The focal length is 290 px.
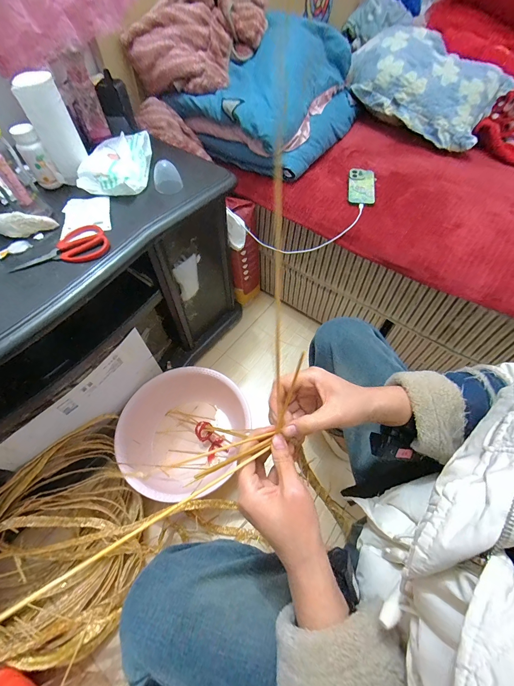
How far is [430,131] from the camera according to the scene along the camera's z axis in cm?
98.3

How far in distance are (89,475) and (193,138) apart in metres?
0.970

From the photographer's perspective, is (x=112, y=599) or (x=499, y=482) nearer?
(x=499, y=482)

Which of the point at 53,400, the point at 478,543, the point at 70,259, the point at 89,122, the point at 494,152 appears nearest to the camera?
the point at 478,543

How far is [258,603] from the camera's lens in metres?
0.348

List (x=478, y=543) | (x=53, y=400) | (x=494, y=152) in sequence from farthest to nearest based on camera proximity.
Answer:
(x=494, y=152) > (x=53, y=400) > (x=478, y=543)

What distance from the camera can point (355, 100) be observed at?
3.371 ft

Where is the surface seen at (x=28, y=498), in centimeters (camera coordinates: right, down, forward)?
(-50.9, 34.6, 63.7)

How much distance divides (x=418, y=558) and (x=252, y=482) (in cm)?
14.8

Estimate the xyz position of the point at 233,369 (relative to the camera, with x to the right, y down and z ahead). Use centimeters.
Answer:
(-8.6, 9.5, 103.2)

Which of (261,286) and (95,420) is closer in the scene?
(95,420)

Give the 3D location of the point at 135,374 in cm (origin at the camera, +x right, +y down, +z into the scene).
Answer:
(-33.8, 8.7, 79.7)

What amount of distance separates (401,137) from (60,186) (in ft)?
3.571

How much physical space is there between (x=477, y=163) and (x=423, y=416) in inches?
41.19

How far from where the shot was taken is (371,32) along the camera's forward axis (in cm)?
148.6

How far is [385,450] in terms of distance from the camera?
37.5cm

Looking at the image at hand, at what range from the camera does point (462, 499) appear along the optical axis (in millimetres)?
191

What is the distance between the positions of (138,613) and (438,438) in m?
0.399

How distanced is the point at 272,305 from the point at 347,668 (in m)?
1.031

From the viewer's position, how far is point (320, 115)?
890mm

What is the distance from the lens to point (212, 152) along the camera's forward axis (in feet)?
2.864

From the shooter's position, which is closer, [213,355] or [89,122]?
[89,122]

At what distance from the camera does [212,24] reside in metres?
0.767
